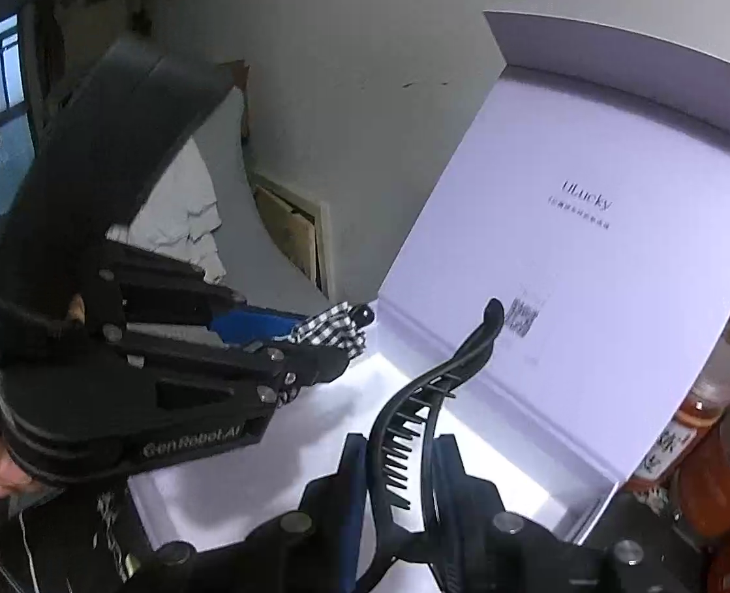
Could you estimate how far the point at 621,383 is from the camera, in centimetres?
18.8 cm
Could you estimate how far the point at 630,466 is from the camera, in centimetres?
17.4 cm
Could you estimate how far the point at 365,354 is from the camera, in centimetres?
33.4 cm
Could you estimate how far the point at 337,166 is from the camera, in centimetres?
74.6 cm
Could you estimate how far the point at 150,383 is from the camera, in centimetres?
9.4 cm
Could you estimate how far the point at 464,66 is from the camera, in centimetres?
42.9 cm
